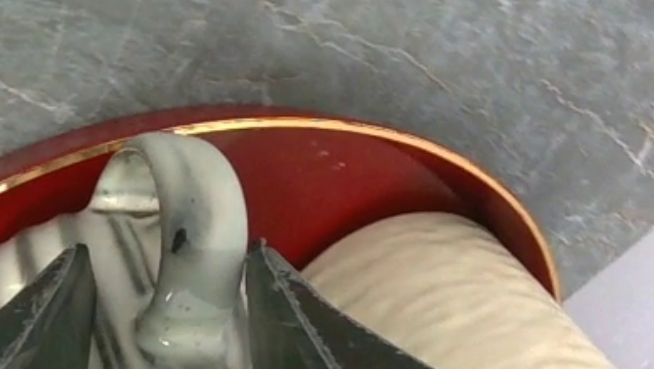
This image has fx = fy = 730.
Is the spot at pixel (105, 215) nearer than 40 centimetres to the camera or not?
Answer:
yep
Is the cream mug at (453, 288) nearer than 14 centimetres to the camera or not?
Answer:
nope
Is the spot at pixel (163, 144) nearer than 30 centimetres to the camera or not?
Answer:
yep
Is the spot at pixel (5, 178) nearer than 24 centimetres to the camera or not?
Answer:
yep
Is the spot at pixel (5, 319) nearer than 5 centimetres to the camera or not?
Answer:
nope
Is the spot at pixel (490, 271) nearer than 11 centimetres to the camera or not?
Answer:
nope
